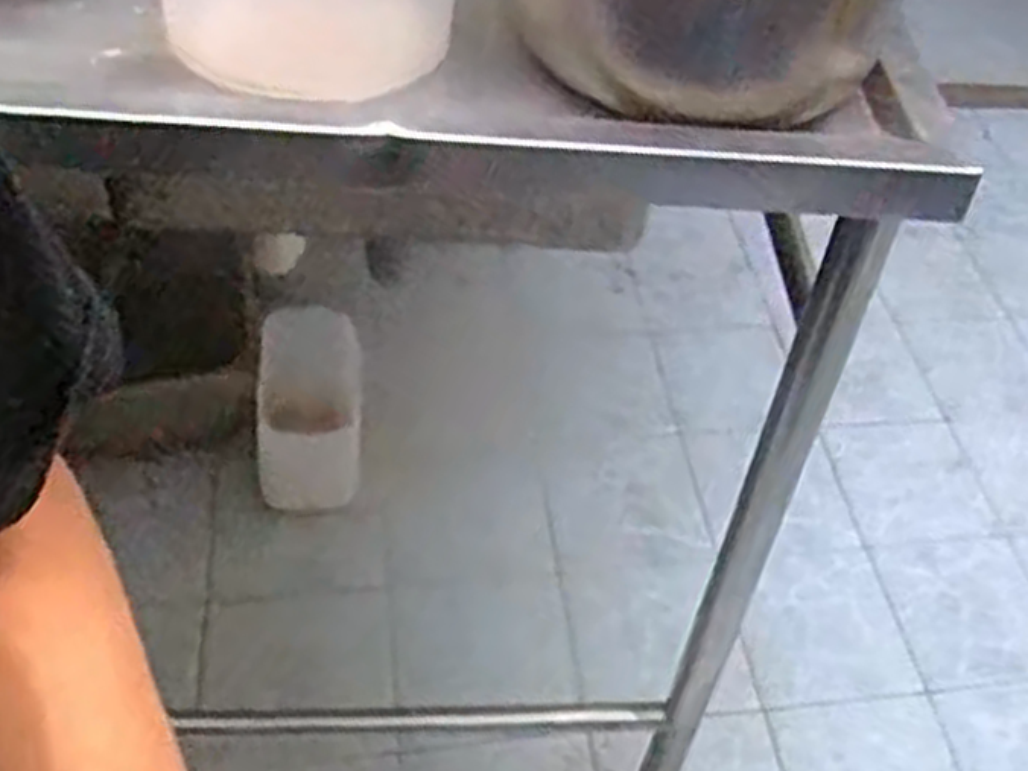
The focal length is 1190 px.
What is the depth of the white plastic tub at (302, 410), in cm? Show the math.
Opposite edges: (309, 305), (309, 514)
True span ≈ 25.0 cm
Span in pixels = 514 − 305 = 209 px
Depth = focal length × true span / span in pixels = 1190 × 25.0 / 209 = 142.3 cm
